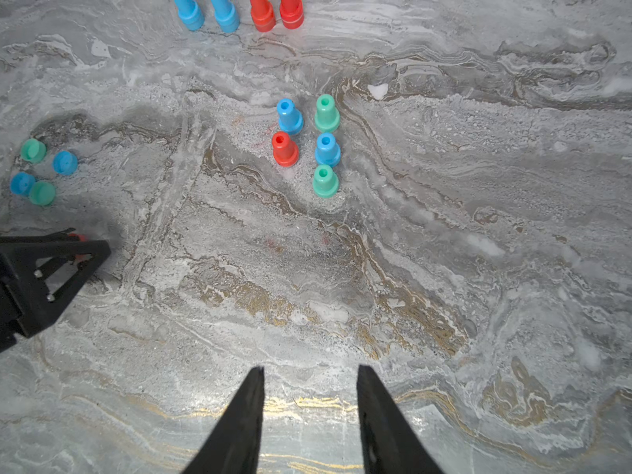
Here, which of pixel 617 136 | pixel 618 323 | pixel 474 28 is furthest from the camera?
pixel 474 28

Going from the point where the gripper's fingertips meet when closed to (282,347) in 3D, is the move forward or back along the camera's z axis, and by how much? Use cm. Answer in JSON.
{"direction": "forward", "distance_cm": 15.9}

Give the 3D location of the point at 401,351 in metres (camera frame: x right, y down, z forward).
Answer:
(0.077, 0.096, 0.243)

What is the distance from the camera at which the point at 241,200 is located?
0.924 feet

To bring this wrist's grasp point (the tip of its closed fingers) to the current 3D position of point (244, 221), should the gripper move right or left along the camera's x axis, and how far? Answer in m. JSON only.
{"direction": "left", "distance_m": 0.075}

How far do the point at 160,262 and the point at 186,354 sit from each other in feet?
0.303

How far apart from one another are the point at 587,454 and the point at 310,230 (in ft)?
0.926

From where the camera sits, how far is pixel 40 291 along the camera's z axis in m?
0.215

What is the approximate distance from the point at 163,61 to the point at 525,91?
40.4cm

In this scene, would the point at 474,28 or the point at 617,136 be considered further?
the point at 474,28

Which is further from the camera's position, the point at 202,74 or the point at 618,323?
the point at 202,74

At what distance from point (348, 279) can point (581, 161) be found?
0.786ft

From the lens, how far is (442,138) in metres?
0.266

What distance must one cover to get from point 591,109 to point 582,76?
0.033 metres

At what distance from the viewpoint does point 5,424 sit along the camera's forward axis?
0.275 metres

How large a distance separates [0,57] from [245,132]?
1.235 ft

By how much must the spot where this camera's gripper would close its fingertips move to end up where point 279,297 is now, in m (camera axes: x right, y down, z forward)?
(-0.036, 0.006, 0.166)

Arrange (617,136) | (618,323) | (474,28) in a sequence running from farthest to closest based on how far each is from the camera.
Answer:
(474,28) → (617,136) → (618,323)

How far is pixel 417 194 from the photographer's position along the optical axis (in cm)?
26.1

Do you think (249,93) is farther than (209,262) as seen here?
Yes

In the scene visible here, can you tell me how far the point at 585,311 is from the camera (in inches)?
9.05

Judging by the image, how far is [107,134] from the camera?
0.313m

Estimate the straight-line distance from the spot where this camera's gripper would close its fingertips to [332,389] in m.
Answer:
0.170

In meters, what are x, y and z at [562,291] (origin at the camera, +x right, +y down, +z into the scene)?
(0.215, 0.044, 0.234)

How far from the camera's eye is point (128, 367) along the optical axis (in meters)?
0.269

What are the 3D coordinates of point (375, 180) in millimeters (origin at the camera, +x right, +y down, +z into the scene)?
(60, -53, 268)

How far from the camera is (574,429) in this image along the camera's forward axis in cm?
21.9
